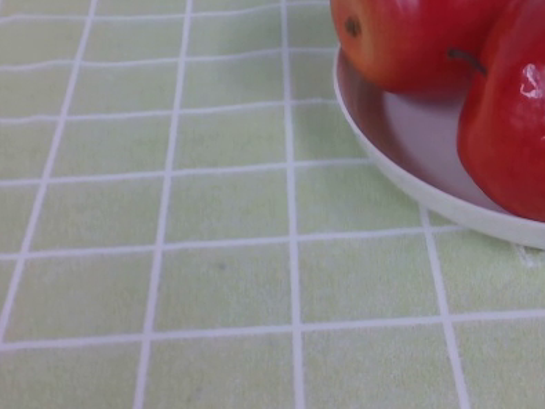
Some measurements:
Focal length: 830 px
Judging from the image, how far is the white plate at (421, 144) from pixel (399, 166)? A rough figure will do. Roughly 2cm.
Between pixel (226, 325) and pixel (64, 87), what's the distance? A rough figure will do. Roughly 16cm.
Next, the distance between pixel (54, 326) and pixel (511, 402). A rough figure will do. Roughly 15cm.
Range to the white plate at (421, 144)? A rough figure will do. Roughly 32cm.
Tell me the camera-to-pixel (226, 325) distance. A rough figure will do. Roughly 27cm.
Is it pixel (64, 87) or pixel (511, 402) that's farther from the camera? Pixel (64, 87).
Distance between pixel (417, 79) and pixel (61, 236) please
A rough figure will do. Roughly 14cm.
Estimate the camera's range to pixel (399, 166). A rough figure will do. Roughly 31cm.
